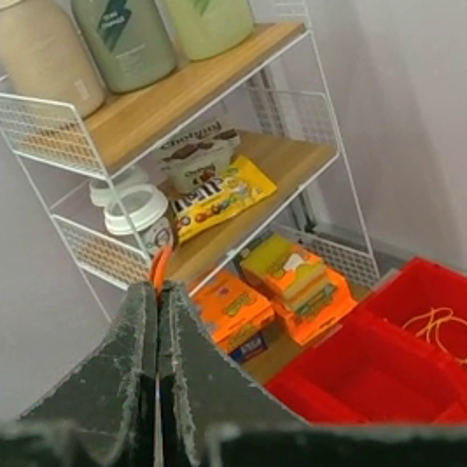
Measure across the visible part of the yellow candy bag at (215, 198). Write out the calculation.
Physical size ≈ 11.8 cm
Endpoints: (177, 222), (261, 171)
Size in the image = √((261 - 177)² + (222 - 171)²) = 98 px
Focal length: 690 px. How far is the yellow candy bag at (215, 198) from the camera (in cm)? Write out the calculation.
Distance = focal length · physical size / size in the image = 690 · 11.8 / 98 = 83.1 cm
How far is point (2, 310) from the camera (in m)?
0.873
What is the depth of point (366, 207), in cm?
104.8
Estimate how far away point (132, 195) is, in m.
0.743
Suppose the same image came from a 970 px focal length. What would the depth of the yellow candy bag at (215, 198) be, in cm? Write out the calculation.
Distance = focal length · physical size / size in the image = 970 · 11.8 / 98 = 116.8 cm
